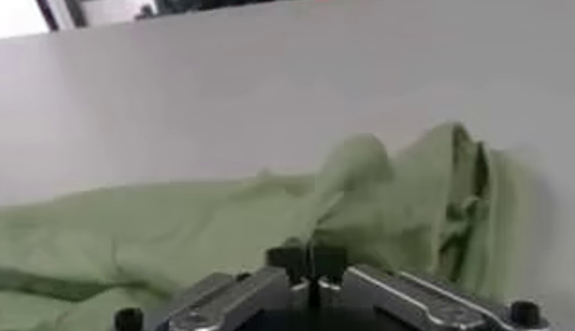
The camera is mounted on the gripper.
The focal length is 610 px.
Which of these is closer to the viewer: point (492, 282) or the cloth at (70, 248)?

point (492, 282)

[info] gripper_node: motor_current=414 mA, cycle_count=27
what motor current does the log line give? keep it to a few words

414 mA

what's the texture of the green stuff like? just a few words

soft, wrinkled and folded

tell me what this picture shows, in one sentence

a robot gripper with metal fingers is at a crumpled piece of light green fabric lying on a plain pale grey surface.

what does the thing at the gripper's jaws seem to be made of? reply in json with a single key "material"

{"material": "fabric"}

